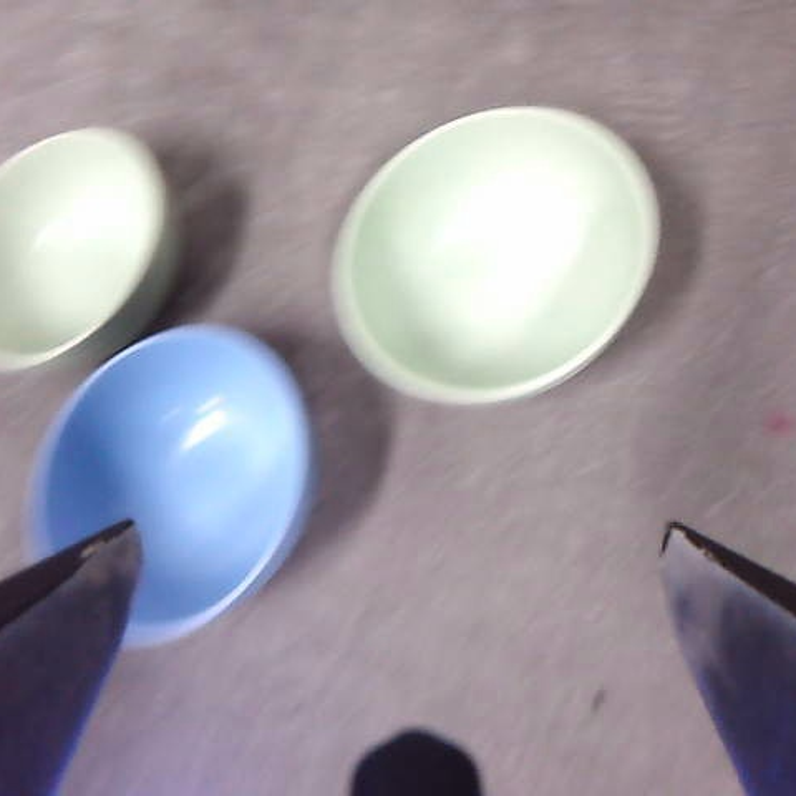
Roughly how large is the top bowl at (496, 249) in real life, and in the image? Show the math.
Actual span ≈ 14.3 cm
Opposite edges: (335, 255), (654, 255)
Span in the image = 654 - 335 = 319 px
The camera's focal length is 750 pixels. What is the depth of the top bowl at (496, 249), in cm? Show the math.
Depth = focal length × actual span / span in the image = 750 × 14.3 / 319 = 33.6 cm
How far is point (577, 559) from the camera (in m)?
0.324
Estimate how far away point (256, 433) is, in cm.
38.3
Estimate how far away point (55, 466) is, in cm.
36.5
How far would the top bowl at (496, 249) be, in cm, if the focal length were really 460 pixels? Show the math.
Depth = focal length × actual span / span in the image = 460 × 14.3 / 319 = 20.6 cm
